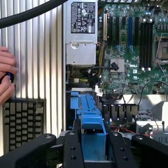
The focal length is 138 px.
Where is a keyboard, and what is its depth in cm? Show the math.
Location: (24, 122)
Edges: (3, 126), (43, 125)
Span in the image = √((43 - 3)² + (126 - 125)²) = 40 px
Actual span ≈ 12.5 cm
Depth = focal length · actual span / span in the image = 138 · 12.5 / 40 = 43.1 cm
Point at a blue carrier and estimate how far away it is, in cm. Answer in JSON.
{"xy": [91, 121], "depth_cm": 11.9}
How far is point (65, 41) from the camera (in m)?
0.286
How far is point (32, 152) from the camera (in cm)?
8.6
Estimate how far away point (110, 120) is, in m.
0.374
